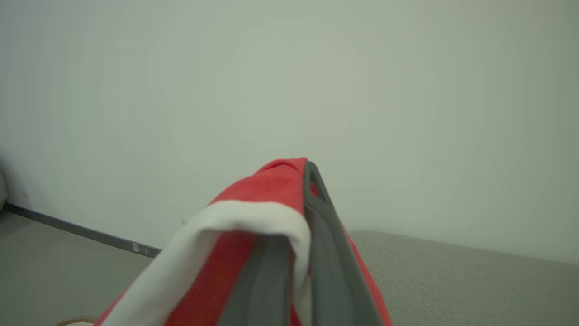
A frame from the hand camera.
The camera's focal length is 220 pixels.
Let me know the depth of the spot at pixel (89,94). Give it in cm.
60.0
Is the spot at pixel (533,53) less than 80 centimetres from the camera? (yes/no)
yes
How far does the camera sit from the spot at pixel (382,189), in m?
0.529
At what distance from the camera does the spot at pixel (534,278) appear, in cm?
38.9
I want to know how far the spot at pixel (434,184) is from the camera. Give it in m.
0.500
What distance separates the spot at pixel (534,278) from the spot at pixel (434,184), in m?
0.242
